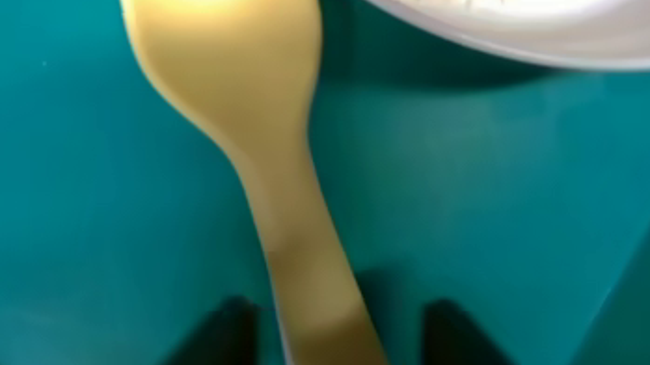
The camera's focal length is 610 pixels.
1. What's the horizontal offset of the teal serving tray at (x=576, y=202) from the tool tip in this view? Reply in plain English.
0.049m to the right, roughly.
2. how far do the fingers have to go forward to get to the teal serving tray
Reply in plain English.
0.032m along the approach axis.
